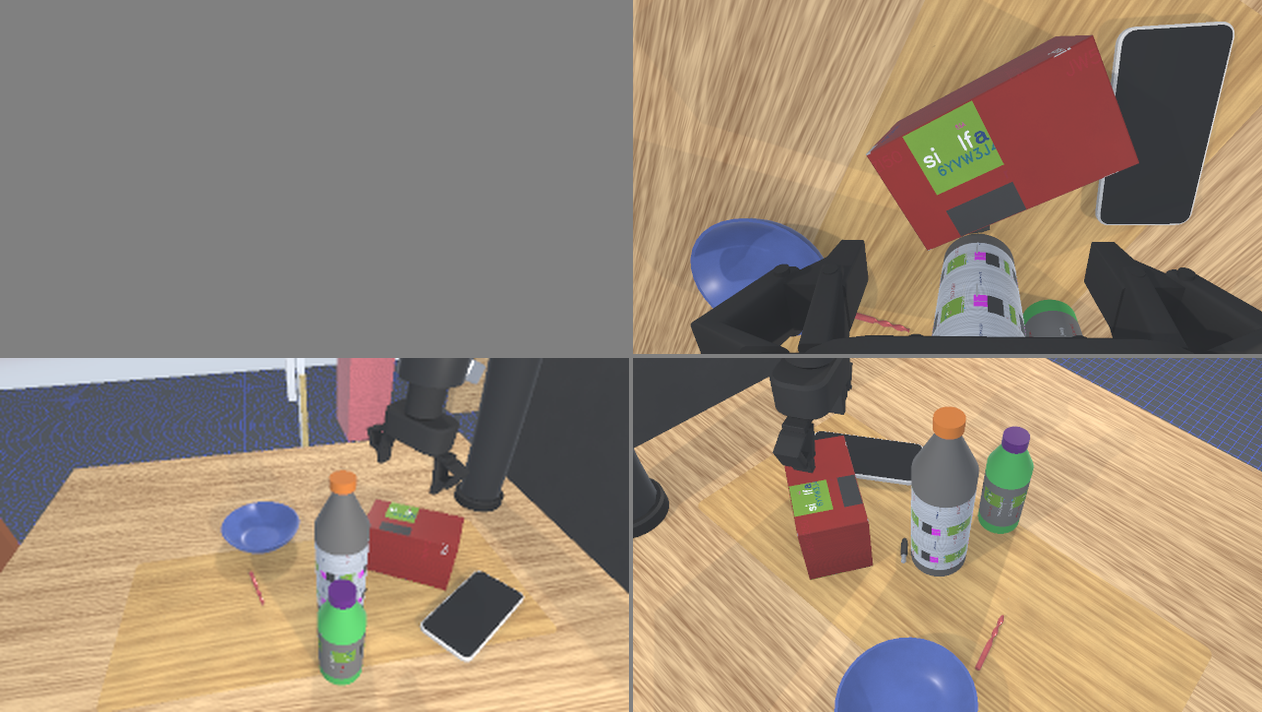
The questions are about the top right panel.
Input: What distance along the pointing axis separates the jaws from the phone? Measure in centimetres.
Output: 14.8
Input: Measure how far the phone sits above or below the gripper's centerline in the wrist view. Measure in centimetres. Count up as positive.
Output: 2.1
Input: Give the straight-line distance between the drill bit and the tool tip. Measure in centimetres.
Output: 27.8
Input: How far is the bowl from where the fingertips are? Measure in centimetres.
Output: 30.9
